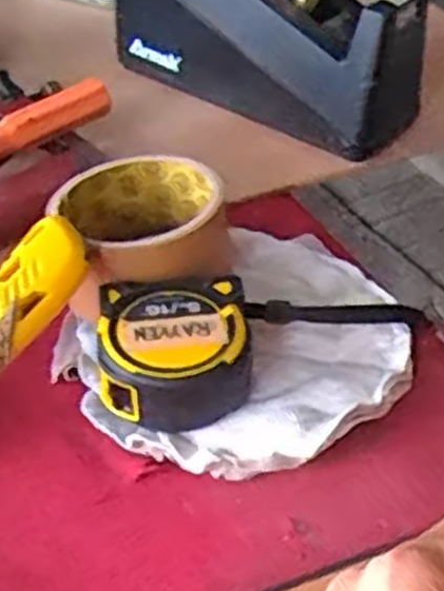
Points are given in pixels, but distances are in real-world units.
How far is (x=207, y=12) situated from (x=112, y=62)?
0.110 m

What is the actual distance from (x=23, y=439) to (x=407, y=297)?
53.22 inches

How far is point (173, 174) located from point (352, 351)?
13.5 centimetres

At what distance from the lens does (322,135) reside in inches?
19.90

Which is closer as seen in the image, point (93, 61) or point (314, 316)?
point (314, 316)

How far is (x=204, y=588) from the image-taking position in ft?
1.025

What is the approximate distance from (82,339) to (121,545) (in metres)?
0.113

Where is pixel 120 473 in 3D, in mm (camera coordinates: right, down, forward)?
(-43, 75, 351)

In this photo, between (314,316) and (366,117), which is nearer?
(314,316)

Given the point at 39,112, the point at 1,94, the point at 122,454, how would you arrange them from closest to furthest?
the point at 122,454
the point at 39,112
the point at 1,94

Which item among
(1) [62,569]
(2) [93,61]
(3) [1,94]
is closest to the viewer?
(1) [62,569]

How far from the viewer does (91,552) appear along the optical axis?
1.057 ft

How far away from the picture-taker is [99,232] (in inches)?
17.58

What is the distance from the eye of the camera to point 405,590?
0.221 meters

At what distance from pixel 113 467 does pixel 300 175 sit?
0.236 meters

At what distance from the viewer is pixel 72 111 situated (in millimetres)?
473

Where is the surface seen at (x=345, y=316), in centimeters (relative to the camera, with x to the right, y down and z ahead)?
(5.8, 1.0, 39.5)

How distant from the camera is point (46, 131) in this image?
0.472m

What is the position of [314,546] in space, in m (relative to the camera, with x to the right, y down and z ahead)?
(0.036, 0.098, 0.325)

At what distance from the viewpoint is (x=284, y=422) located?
354mm

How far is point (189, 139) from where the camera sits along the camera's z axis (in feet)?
1.801

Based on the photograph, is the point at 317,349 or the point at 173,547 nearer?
the point at 173,547

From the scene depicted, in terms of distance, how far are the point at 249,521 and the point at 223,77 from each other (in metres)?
0.313
